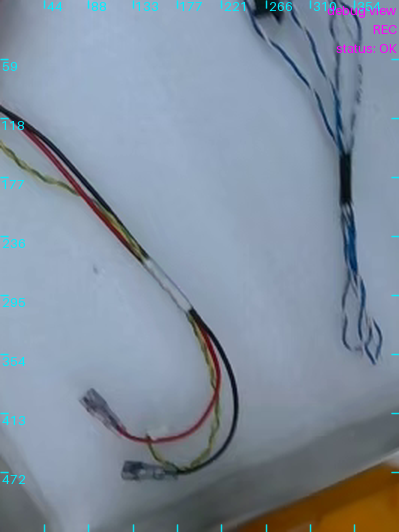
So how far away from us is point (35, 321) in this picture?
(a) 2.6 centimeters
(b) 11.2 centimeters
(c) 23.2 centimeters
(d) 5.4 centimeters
(c) 23.2 centimeters

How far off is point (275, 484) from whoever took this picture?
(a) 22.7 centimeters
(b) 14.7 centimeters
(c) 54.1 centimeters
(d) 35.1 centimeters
(a) 22.7 centimeters

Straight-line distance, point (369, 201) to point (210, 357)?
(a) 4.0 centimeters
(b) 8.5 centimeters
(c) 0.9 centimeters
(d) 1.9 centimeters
(b) 8.5 centimeters

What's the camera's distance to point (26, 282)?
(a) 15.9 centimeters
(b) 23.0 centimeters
(b) 23.0 centimeters

